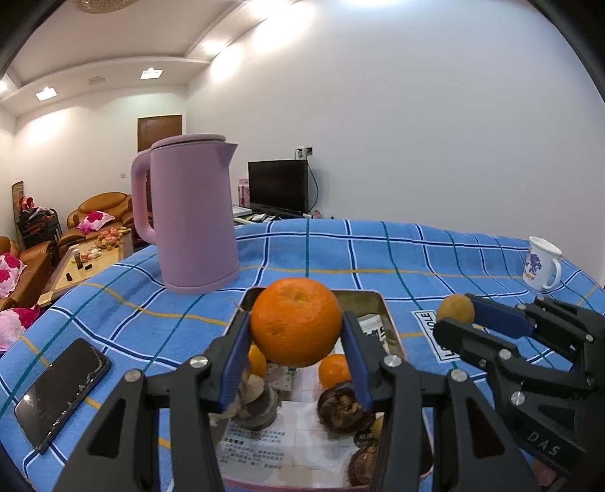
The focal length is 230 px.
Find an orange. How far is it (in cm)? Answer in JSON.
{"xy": [295, 316], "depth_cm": 10.0}
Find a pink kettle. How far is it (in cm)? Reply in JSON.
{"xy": [192, 233], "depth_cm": 29.5}
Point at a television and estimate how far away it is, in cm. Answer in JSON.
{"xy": [278, 183], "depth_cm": 196.6}
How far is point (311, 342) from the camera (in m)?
0.097
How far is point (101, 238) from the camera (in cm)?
144.4
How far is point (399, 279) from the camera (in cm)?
35.6
